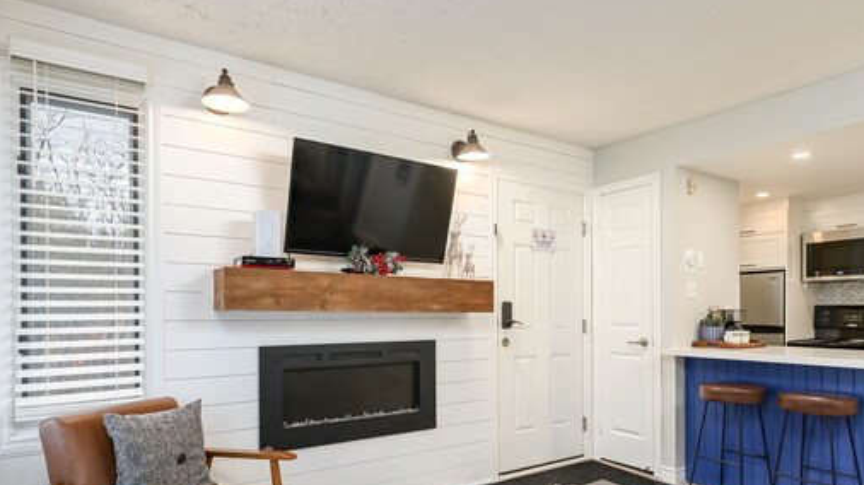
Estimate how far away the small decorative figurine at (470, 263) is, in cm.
391.2
